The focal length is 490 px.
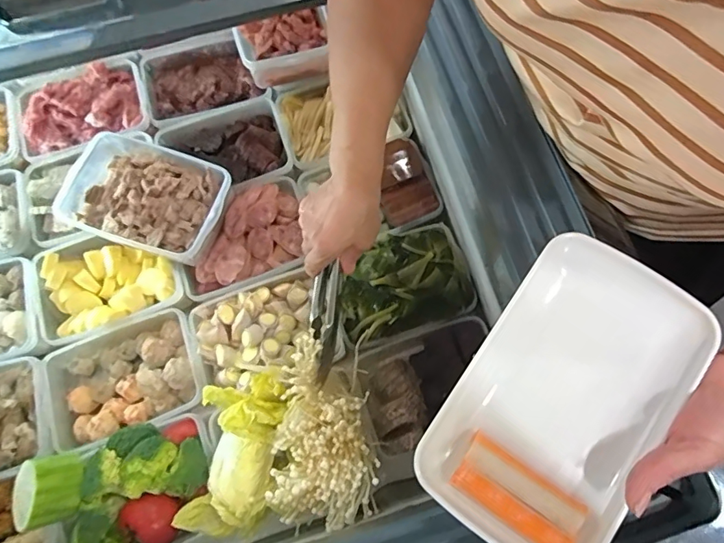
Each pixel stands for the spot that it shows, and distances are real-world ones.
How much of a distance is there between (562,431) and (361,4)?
345 millimetres

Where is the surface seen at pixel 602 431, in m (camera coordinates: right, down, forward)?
(0.168, 0.111, 0.328)

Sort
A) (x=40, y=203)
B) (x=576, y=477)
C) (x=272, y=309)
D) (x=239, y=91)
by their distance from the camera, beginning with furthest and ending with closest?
(x=239, y=91) > (x=40, y=203) > (x=272, y=309) > (x=576, y=477)

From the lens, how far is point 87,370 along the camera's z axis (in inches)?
26.03

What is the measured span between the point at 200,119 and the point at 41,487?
490 millimetres

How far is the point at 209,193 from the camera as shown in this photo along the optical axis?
2.085 ft

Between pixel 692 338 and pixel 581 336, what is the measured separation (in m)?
0.075

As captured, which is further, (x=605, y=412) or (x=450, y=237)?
(x=450, y=237)

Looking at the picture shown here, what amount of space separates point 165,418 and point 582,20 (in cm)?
57.5

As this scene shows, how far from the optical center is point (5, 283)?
660 millimetres

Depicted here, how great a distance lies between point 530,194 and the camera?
1.435 ft

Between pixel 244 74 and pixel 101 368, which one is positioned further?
pixel 244 74

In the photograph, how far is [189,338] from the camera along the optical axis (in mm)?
621

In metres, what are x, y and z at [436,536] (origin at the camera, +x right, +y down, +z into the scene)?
(0.060, 0.209, 0.385)

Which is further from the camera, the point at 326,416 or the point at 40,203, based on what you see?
the point at 40,203

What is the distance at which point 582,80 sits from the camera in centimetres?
24.4

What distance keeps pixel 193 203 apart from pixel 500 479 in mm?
484

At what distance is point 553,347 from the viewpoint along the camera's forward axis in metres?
0.341

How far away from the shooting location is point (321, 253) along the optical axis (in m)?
0.476

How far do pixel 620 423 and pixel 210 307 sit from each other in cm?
48.2

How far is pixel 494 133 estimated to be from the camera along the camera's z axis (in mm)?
472

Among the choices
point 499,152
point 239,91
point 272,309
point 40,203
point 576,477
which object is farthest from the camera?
point 239,91

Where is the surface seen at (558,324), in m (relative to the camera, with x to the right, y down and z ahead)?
(0.143, 0.038, 0.341)
